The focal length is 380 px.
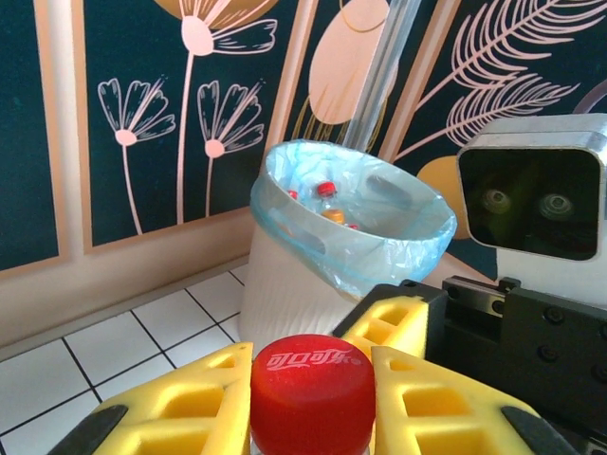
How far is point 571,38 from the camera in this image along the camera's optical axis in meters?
0.593

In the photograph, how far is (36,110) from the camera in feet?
1.305

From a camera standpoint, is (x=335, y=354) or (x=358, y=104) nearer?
(x=335, y=354)

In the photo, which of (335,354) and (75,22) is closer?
(335,354)

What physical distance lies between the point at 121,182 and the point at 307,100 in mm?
369

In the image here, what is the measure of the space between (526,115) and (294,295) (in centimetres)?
52.5

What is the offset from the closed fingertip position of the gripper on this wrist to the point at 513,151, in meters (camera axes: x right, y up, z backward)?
(0.067, 0.059, -0.026)

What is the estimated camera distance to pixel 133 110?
47.4 cm

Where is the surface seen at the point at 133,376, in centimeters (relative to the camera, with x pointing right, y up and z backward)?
(-23.2, -20.3, -51.2)

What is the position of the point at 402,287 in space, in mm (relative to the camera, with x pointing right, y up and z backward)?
(43, -25, -160)

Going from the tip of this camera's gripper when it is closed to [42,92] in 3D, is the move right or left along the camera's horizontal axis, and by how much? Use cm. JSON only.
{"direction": "left", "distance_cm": 27.6}

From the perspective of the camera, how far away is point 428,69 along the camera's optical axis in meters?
0.751

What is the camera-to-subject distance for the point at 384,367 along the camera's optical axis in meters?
0.076

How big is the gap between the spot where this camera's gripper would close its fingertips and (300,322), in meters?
0.432

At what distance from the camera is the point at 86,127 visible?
0.444 meters

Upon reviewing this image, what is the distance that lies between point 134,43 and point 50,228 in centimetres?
25.6

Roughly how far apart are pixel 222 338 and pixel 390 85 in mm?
617

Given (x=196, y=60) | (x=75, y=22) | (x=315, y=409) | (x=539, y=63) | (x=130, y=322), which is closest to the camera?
(x=315, y=409)

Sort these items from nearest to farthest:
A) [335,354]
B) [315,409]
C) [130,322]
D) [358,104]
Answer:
[315,409], [335,354], [130,322], [358,104]

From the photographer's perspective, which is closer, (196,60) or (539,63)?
(196,60)

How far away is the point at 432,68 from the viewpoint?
745mm

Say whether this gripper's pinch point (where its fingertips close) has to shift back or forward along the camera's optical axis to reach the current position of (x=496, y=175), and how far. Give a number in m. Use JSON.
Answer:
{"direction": "forward", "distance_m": 0.035}

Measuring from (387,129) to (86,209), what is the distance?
2.042 ft

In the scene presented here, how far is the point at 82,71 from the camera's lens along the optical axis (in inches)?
16.14

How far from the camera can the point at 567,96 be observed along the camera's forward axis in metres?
0.614

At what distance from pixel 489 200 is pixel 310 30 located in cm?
58.1

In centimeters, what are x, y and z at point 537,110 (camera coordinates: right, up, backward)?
(41.0, 20.8, -64.7)
